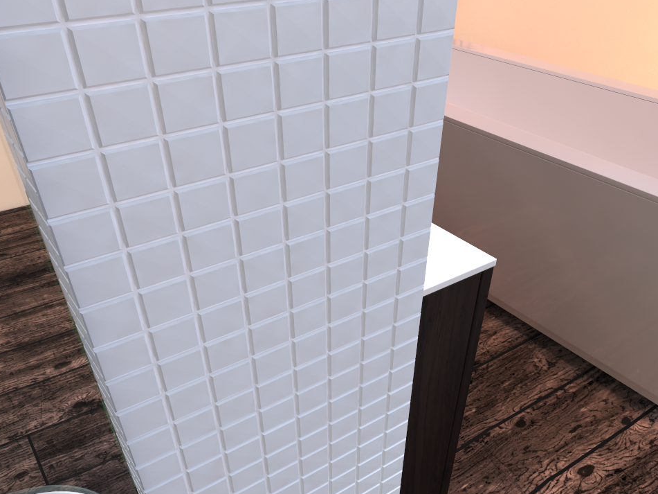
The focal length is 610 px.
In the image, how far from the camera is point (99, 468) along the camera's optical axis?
0.23 meters

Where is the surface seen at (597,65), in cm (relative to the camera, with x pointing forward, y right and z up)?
(388, 169, 114)

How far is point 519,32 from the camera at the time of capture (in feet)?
14.1

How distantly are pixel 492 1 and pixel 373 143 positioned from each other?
15.2 feet

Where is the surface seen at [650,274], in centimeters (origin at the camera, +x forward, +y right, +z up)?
(152, 80, -7)

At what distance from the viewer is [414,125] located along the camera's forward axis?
0.84ft

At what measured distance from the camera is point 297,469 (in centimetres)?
34

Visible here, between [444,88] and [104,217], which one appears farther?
[444,88]

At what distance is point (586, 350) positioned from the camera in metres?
1.82

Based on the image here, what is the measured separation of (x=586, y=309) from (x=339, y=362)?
1613 mm

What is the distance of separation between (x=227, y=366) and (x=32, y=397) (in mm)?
88

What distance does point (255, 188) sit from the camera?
8.9 inches

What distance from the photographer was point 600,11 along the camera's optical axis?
12.4 ft

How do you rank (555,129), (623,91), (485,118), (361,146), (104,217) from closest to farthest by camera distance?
(104,217) → (361,146) → (485,118) → (623,91) → (555,129)

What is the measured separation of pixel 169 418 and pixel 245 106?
14cm

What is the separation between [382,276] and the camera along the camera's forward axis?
0.97 feet

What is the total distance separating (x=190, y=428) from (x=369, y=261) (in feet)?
0.36

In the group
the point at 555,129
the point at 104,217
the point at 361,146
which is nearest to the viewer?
the point at 104,217

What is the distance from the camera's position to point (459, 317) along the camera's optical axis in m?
0.84

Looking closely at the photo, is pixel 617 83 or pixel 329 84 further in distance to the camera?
pixel 617 83

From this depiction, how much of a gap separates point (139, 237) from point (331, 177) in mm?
78

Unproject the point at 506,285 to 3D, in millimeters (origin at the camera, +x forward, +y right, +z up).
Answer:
(1998, 581, -125)

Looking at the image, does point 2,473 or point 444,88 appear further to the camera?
point 444,88
